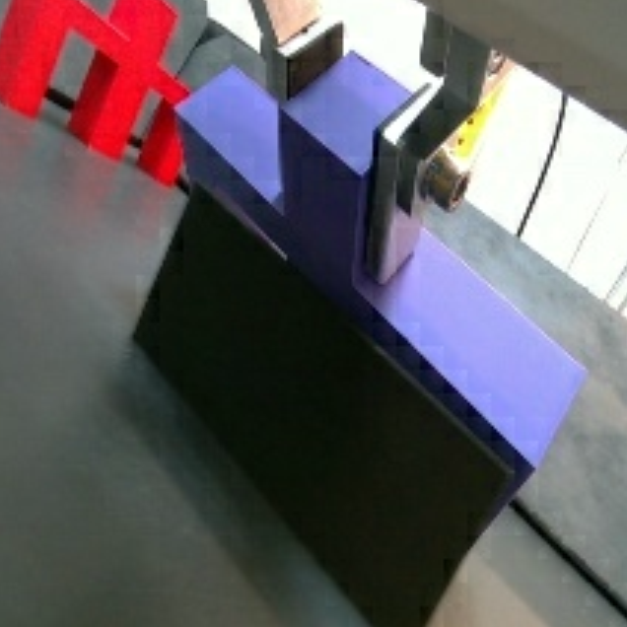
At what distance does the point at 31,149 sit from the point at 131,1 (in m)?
0.129

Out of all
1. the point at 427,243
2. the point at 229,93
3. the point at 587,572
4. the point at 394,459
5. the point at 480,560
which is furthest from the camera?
the point at 587,572

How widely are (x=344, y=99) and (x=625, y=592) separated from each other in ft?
1.036

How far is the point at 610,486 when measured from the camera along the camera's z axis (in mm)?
333

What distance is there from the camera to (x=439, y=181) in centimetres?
11.1

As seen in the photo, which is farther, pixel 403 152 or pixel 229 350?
pixel 229 350

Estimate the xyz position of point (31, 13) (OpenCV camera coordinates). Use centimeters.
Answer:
(-17.5, -14.0, 28.3)

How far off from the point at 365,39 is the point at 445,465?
914 mm

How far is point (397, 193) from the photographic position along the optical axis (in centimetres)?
11.5

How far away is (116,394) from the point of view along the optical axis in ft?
0.443

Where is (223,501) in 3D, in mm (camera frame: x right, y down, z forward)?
(-25, 39, 130)

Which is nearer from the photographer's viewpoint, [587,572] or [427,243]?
[427,243]

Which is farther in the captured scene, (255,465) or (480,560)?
(480,560)

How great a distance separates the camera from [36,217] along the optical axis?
194 millimetres

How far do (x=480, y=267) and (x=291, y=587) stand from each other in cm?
35.9

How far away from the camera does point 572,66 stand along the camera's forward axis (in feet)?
0.205

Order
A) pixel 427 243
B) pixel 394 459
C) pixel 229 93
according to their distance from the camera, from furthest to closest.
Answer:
pixel 229 93 > pixel 427 243 > pixel 394 459

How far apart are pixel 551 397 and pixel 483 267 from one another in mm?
319

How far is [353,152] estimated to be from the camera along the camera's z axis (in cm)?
12.0

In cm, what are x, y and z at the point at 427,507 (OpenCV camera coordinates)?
(3.1, 3.9, 12.4)

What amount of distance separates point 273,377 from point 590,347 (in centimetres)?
35.1

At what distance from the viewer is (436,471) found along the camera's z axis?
12.4cm

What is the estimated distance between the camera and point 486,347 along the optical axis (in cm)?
13.4
